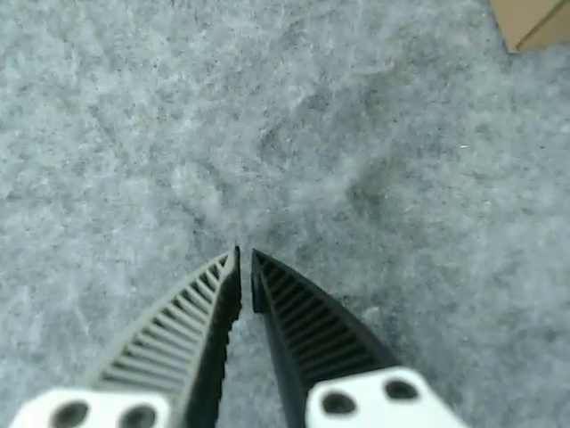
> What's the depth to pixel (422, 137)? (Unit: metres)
Roughly 0.152 m
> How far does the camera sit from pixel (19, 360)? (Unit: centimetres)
Roughly 13.5 cm
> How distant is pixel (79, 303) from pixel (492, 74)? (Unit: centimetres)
Roughly 17.6 cm
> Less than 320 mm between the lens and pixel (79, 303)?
Yes
